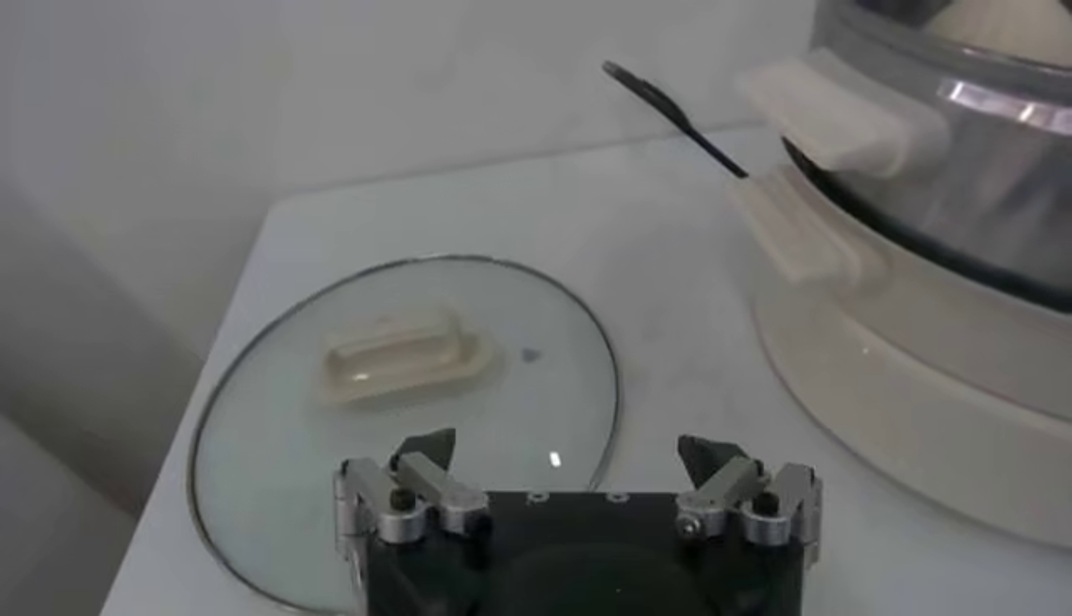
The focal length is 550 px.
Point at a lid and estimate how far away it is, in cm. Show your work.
Location: (523, 392)
Opposite edges: (196, 521), (593, 320)
Size in pixels = √((593 - 196)² + (521 - 320)²) = 445 px
True size ≈ 27.6 cm
Distance = focal length × true size / size in pixels = 550 × 27.6 / 445 = 34.1 cm
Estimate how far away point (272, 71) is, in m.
0.495
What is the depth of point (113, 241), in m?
0.571
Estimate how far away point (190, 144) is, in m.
0.523
